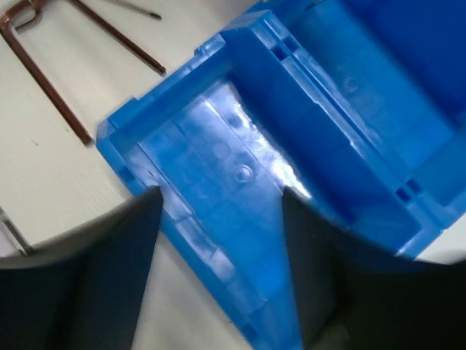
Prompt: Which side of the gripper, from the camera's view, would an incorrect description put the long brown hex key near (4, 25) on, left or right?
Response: right

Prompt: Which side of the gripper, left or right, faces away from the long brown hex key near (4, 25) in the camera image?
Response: right

